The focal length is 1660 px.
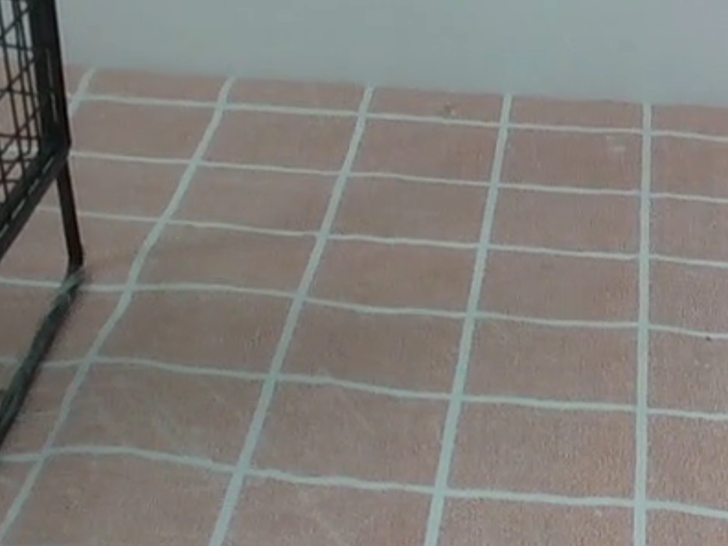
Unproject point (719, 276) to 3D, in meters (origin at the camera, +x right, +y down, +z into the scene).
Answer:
(0.104, 0.001, 0.483)

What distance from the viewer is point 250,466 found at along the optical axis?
0.404 m

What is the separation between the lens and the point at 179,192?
522mm

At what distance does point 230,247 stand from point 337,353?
2.55 inches

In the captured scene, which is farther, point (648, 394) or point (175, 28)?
point (175, 28)

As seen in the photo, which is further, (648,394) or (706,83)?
(706,83)

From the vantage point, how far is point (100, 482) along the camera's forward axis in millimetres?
398

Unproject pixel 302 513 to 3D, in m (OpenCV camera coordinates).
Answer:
(-0.014, 0.056, 0.388)

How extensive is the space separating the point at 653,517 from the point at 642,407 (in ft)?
0.150

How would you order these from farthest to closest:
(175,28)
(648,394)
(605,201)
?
1. (175,28)
2. (605,201)
3. (648,394)

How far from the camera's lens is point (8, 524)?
15.13 inches

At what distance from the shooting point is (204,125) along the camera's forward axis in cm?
56.4

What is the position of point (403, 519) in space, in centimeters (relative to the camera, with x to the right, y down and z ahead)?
(0.9, 5.7, 38.6)

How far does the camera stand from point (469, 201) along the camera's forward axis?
520 millimetres

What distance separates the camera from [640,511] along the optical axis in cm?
38.8

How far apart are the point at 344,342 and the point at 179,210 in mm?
88

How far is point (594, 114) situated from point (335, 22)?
0.315 ft

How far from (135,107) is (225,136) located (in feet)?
0.125

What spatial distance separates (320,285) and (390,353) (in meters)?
0.040

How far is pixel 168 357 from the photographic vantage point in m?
0.444

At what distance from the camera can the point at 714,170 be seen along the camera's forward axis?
542mm

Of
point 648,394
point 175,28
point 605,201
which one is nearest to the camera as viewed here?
point 648,394
